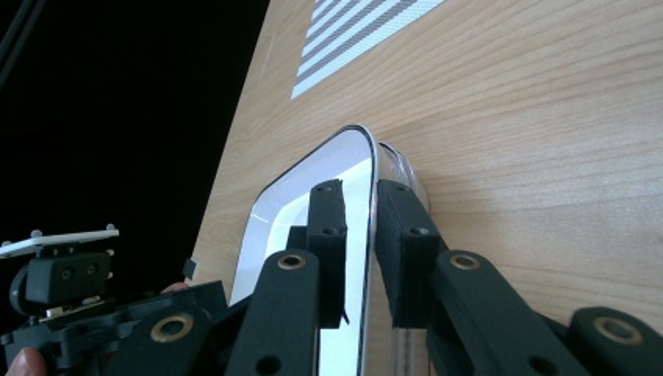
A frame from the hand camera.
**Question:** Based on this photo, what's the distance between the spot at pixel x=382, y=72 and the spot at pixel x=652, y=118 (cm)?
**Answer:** ~14.2 centimetres

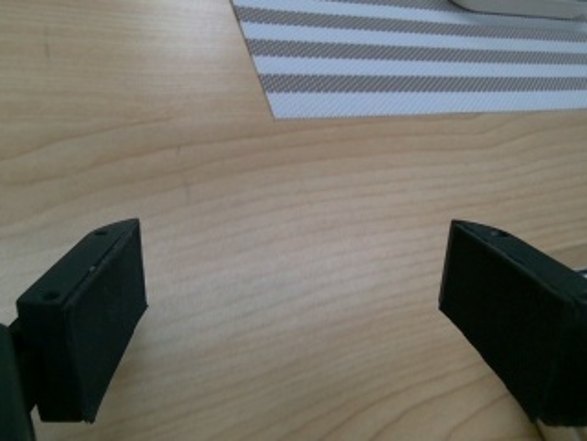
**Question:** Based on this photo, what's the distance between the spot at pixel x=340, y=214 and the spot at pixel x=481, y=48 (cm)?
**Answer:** ~16.9 centimetres

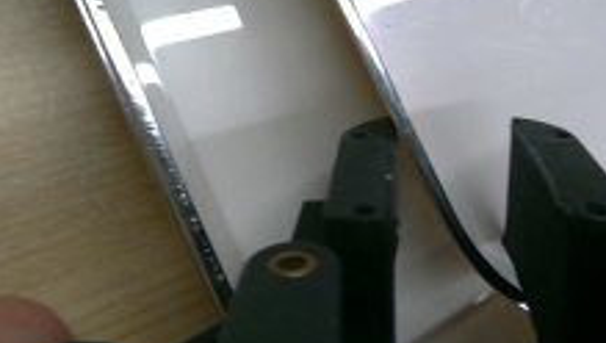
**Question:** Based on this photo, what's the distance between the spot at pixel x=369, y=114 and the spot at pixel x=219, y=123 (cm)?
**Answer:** ~2.7 centimetres

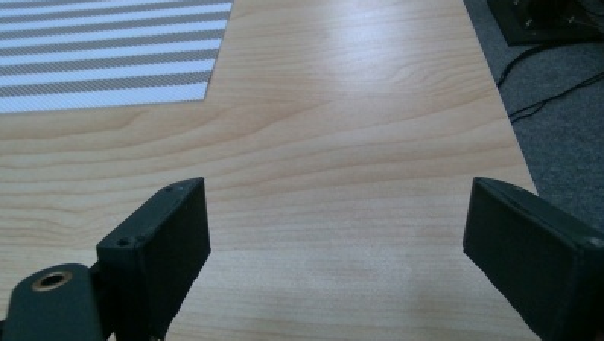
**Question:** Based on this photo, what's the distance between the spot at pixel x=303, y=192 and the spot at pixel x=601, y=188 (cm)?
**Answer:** ~111.6 centimetres

